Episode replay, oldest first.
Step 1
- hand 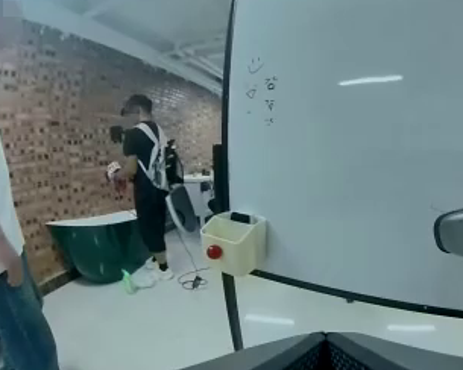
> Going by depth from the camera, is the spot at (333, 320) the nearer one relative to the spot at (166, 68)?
yes
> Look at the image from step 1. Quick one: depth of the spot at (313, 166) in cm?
44 centimeters
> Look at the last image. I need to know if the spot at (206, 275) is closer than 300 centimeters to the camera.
yes
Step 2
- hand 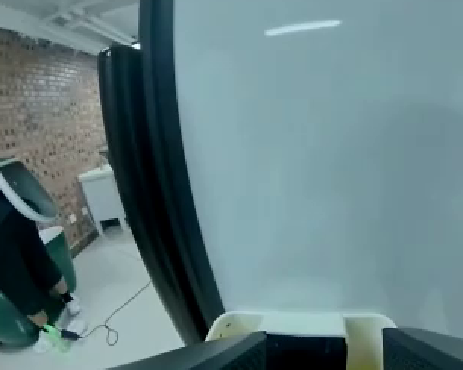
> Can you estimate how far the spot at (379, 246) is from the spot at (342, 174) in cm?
5 centimeters
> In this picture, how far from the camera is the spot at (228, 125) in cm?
12 centimeters
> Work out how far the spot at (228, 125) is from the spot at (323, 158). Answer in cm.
5 centimeters
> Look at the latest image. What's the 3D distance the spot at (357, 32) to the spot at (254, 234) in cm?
11 centimeters
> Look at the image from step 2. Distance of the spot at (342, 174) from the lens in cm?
10 centimeters
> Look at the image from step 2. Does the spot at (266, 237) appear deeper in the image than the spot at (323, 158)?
yes
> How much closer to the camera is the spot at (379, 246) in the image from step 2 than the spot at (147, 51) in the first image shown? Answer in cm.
322 centimeters
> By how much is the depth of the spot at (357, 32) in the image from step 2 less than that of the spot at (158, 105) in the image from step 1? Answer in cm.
355 centimeters
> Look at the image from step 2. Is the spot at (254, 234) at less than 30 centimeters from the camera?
yes
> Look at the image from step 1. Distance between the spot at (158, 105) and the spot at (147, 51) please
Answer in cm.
80 centimeters
